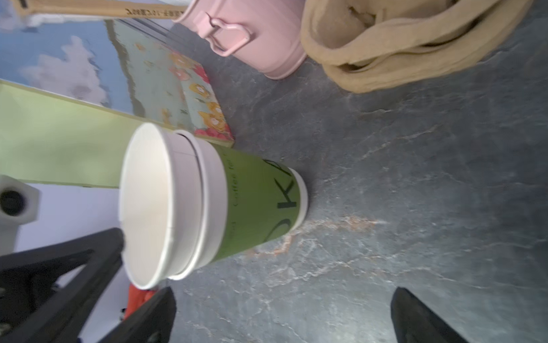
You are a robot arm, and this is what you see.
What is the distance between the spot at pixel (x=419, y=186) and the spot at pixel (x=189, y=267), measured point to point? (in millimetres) around 153 mm
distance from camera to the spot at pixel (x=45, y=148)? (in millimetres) around 226 mm
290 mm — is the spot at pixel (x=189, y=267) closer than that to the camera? yes
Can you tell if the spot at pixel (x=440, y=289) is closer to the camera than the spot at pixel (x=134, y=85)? yes
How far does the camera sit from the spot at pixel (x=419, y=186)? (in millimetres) around 147 mm
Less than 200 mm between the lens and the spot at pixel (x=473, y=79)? yes
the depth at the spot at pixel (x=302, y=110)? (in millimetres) around 233 mm
